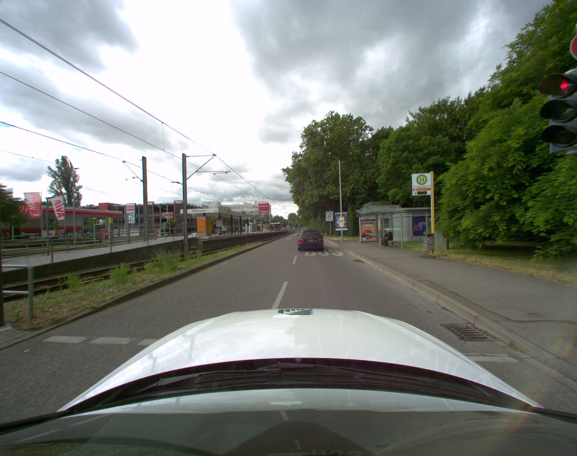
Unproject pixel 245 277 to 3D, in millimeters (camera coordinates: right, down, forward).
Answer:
(-1491, 1588, 6899)

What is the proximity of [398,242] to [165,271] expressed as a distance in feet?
50.1

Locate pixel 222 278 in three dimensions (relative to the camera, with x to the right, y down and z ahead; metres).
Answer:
(-2.19, 1.59, 6.74)

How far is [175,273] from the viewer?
23.1 ft

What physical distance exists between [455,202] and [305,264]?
21.9 feet

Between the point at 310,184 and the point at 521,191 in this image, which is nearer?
the point at 521,191

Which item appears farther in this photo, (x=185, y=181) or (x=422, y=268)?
(x=185, y=181)

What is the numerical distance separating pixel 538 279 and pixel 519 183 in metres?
3.77

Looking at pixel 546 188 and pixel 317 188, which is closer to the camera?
pixel 546 188

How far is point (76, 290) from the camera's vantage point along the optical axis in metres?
5.19

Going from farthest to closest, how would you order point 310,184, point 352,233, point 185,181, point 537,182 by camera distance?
1. point 310,184
2. point 352,233
3. point 185,181
4. point 537,182

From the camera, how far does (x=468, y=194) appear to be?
762cm

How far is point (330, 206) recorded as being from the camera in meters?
39.4

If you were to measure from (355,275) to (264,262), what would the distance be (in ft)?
14.2

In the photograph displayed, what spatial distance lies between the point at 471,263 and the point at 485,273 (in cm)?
179

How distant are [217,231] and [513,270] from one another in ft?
81.1

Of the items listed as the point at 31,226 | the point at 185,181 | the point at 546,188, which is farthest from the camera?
the point at 31,226

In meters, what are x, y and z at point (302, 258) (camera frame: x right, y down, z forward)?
(0.52, 1.59, 10.86)

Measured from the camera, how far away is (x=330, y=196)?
33.6 metres

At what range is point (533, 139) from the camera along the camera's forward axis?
2730 millimetres

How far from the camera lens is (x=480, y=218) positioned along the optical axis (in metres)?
7.75

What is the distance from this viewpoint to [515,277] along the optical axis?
5357mm

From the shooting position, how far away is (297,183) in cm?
3637
